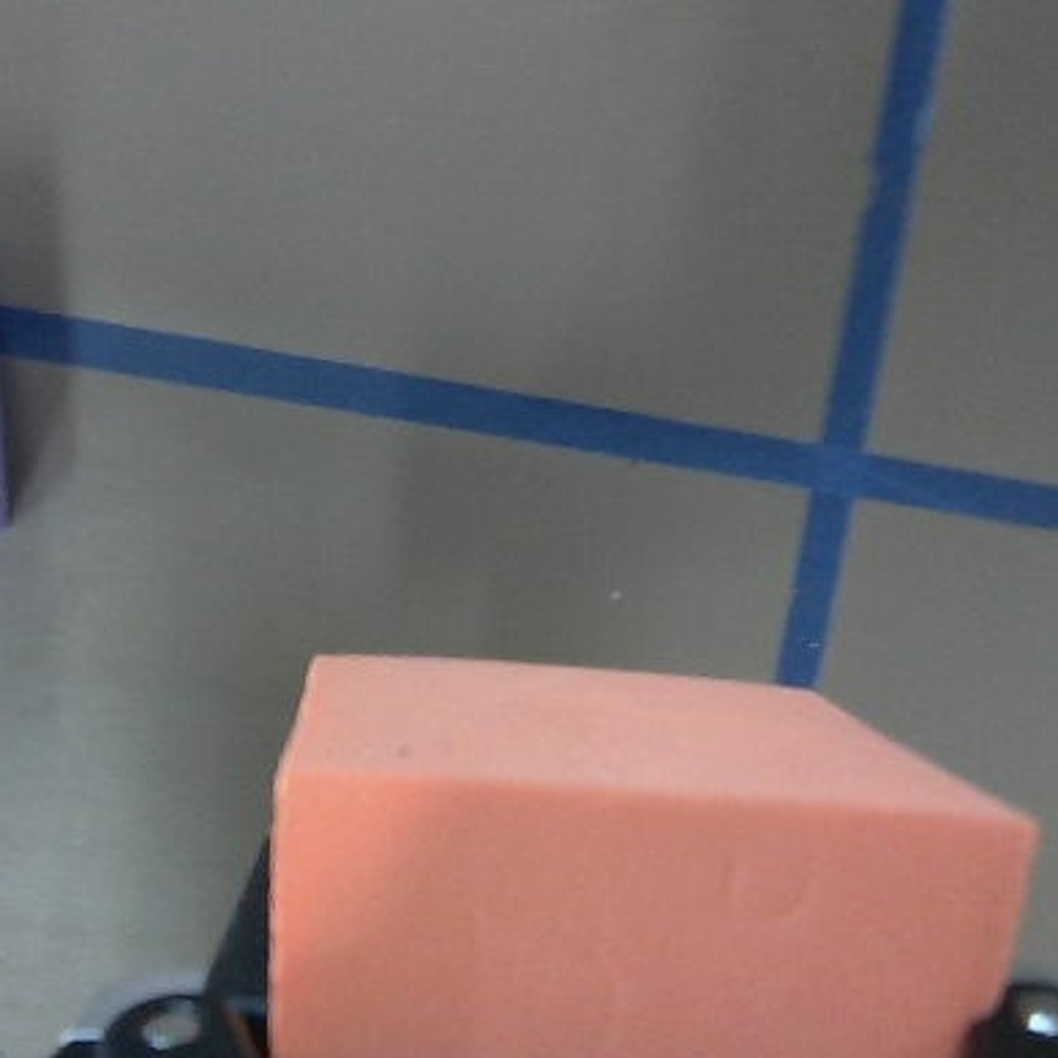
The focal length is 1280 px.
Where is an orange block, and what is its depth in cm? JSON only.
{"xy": [636, 950], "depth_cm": 10.9}
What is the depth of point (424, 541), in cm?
27.1
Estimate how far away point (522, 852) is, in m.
0.108
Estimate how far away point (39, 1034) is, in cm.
28.7
